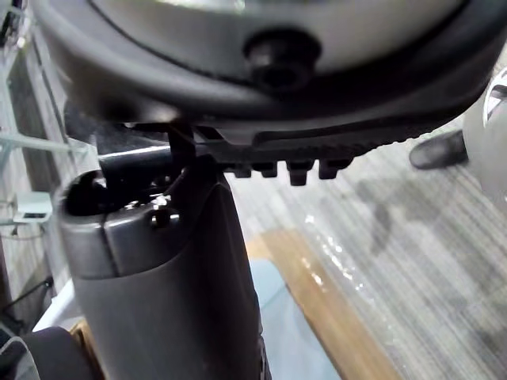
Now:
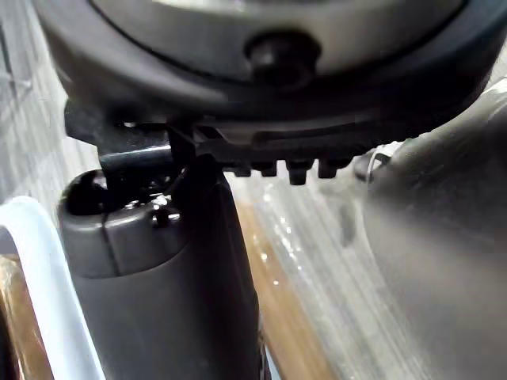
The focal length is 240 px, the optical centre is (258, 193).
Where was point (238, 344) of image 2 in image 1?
on the gripper
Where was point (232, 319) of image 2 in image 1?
on the gripper
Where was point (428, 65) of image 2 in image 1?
on the gripper
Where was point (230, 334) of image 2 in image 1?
on the gripper
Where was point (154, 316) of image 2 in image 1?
moved
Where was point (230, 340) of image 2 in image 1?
on the gripper
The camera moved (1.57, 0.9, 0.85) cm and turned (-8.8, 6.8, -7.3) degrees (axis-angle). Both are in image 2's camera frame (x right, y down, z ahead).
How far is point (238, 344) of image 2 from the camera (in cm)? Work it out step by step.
Same point in image 1: it moves with the camera, so can't triangulate
Depth ≈ 6.3 cm
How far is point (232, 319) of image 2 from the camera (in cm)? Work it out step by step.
Same point in image 1: it moves with the camera, so can't triangulate
Depth ≈ 6.1 cm
